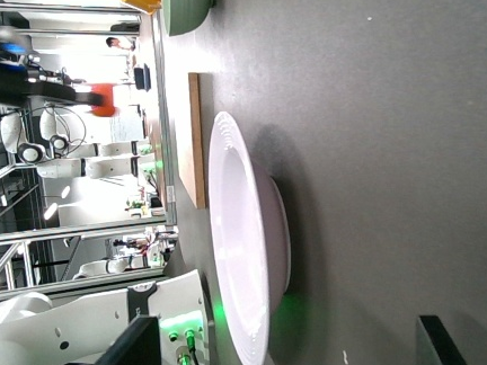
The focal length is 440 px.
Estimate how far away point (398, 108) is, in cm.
18.7
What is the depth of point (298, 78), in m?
0.29
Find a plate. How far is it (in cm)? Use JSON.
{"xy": [265, 273], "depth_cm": 28.0}
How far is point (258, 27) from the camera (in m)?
0.37
